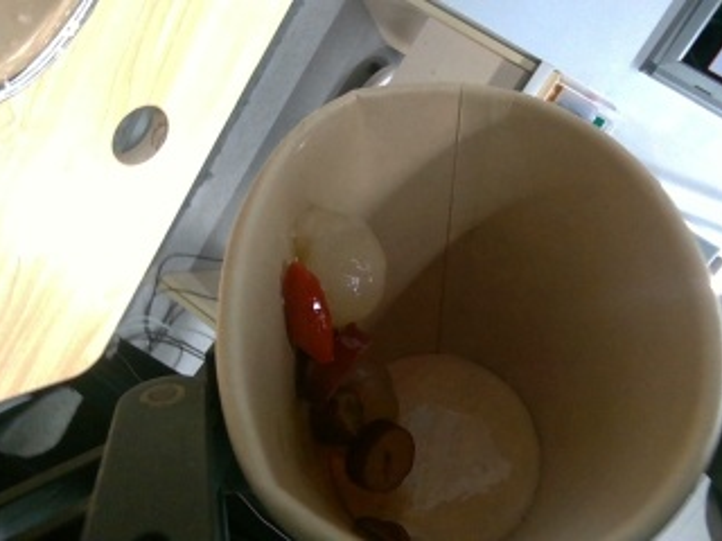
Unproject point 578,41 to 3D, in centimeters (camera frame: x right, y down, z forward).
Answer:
(58.9, -62.0, 127.4)

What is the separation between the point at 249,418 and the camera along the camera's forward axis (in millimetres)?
67

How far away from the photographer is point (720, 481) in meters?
0.066

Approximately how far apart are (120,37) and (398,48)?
1.852 m

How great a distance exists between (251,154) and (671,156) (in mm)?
1287

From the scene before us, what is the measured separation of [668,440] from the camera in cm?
6.8

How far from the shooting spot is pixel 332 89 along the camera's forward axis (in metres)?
1.862

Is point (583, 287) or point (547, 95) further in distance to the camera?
point (547, 95)

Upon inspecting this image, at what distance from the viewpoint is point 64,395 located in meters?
1.233

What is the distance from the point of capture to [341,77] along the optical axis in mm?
1862

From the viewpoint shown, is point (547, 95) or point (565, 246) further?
point (547, 95)

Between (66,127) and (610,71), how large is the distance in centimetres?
134.6

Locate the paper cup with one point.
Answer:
(463, 316)

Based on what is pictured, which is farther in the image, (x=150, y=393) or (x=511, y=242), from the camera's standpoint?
(x=511, y=242)

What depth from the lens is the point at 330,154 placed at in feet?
0.316

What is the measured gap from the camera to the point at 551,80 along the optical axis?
1316 millimetres

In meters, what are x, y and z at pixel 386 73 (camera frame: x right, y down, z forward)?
(0.110, -0.811, 2.006)

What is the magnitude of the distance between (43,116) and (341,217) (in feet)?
0.905
